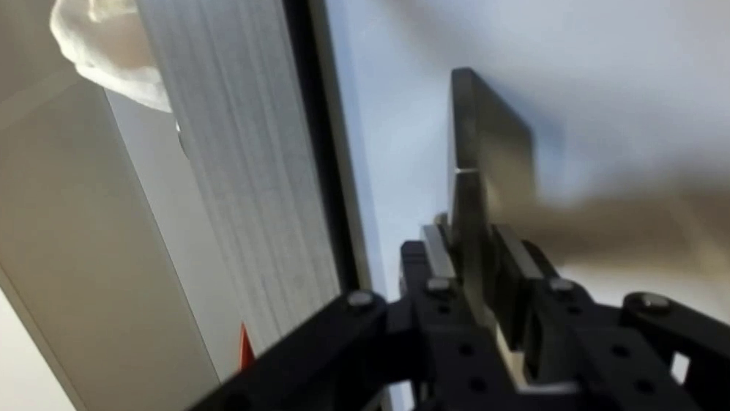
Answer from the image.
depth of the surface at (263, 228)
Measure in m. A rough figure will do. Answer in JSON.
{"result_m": 0.17}

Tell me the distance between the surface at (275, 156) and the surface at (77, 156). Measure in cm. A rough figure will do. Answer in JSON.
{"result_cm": 75}

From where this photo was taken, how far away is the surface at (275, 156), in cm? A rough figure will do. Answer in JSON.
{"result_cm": 15}

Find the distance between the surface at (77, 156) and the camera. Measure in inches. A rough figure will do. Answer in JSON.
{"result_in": 31}

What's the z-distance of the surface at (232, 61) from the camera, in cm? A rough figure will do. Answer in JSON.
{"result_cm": 14}

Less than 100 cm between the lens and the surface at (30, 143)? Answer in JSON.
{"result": true}

